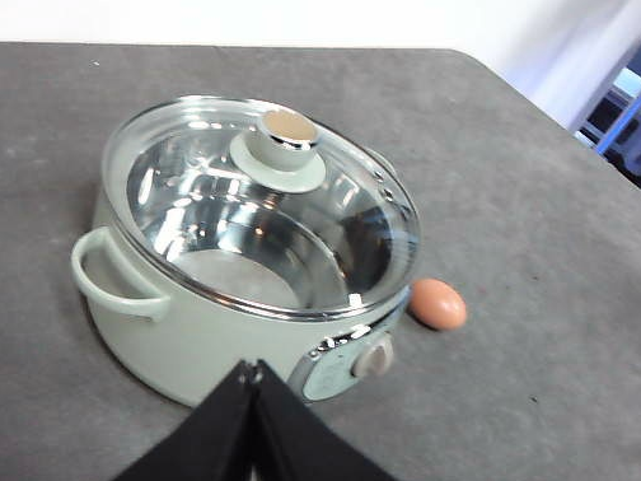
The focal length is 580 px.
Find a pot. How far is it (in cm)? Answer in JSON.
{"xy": [215, 327], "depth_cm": 34.9}
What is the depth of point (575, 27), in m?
1.26
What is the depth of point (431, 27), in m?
1.05
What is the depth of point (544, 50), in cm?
127.2
